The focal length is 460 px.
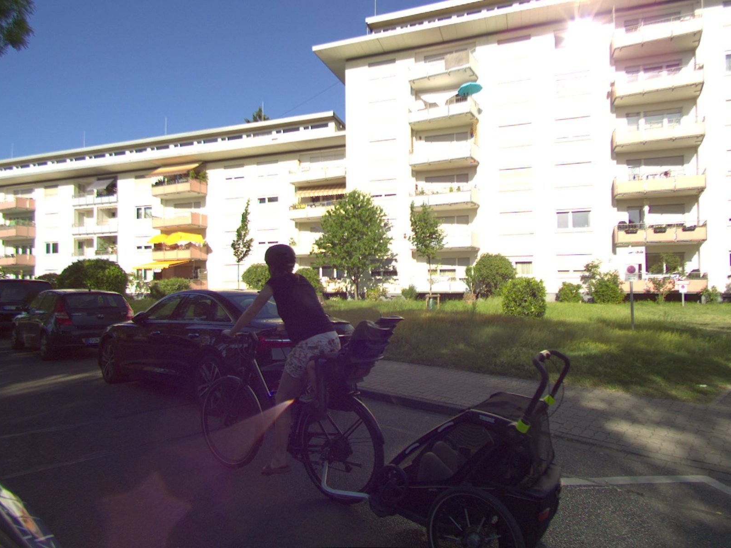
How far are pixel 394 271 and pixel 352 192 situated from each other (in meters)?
6.46

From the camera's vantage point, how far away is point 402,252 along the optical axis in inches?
1244

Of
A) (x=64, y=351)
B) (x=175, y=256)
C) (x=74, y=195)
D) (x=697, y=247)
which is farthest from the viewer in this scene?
(x=74, y=195)

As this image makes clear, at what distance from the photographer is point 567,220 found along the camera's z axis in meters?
31.5

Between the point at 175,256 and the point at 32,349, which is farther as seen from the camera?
the point at 175,256

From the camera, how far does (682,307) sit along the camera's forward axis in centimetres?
2409

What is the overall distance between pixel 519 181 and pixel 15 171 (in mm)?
51900

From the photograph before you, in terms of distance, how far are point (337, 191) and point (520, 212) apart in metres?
13.9

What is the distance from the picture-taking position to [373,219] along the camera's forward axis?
30448 millimetres

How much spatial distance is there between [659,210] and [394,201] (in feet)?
53.3

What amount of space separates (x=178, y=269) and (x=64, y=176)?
20661 millimetres

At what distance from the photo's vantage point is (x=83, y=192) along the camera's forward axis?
151 feet

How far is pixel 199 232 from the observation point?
38746 mm

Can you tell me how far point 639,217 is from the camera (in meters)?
30.0

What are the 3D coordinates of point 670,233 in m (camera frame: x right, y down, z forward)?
(16.65, -2.18, 24.76)

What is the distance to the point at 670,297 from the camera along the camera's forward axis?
2432 centimetres

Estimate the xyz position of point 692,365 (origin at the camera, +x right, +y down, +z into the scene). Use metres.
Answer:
(5.07, 1.38, 7.03)

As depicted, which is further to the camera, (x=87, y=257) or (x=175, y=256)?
(x=87, y=257)

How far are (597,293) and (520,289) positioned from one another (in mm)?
12753

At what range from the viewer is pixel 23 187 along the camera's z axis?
46.1m

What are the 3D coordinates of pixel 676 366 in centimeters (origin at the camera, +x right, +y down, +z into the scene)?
(473, 137, 690)

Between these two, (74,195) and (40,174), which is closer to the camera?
(74,195)

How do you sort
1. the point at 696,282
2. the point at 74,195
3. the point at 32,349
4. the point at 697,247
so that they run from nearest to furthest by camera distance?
the point at 32,349 < the point at 696,282 < the point at 697,247 < the point at 74,195
